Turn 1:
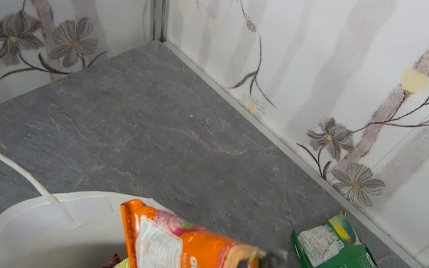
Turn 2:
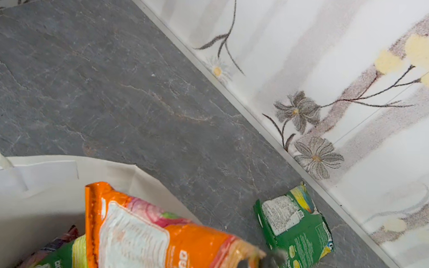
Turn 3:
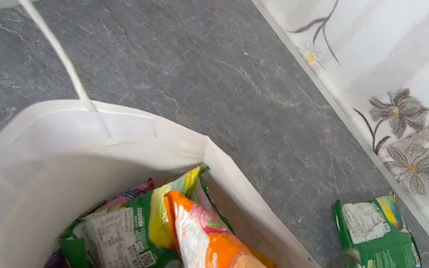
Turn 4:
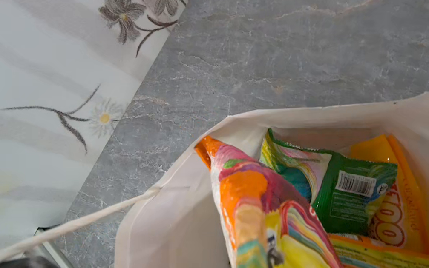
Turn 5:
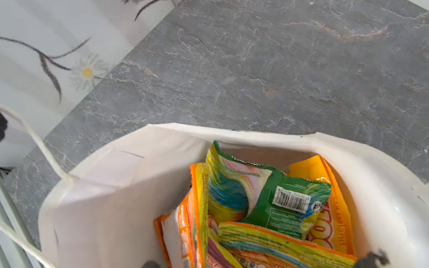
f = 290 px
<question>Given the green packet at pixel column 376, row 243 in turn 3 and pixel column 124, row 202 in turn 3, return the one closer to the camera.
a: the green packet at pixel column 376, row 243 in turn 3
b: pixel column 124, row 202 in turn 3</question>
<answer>b</answer>
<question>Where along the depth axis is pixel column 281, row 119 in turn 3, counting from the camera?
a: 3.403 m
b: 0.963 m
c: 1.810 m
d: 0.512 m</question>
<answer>d</answer>
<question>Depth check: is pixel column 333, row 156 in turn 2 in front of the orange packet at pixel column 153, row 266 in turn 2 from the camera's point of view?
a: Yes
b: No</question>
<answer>b</answer>
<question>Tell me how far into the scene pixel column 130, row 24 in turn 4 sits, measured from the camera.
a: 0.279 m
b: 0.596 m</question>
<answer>b</answer>
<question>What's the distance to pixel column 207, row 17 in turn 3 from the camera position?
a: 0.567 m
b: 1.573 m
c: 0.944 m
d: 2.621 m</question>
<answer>a</answer>
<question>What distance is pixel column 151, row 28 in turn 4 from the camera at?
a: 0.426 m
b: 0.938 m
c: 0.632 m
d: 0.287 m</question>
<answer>c</answer>
